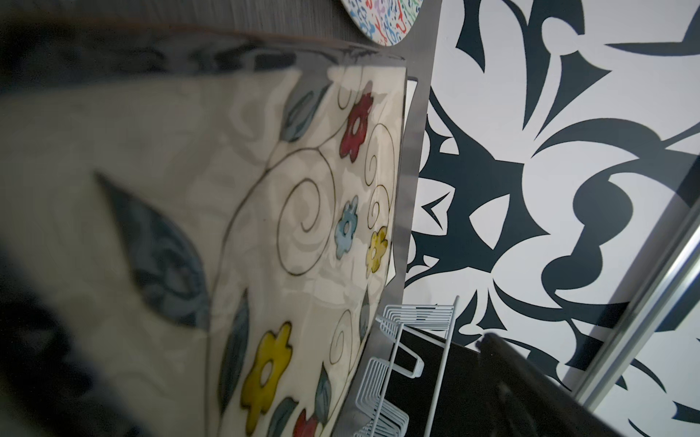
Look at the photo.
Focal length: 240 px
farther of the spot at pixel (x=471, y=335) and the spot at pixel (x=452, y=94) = the spot at pixel (x=471, y=335)
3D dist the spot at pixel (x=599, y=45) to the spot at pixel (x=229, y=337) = 20.2 inches
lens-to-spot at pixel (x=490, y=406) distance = 3.4 inches
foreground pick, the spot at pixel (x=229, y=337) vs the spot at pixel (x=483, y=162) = the spot at pixel (x=229, y=337)
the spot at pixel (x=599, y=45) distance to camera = 13.2 inches
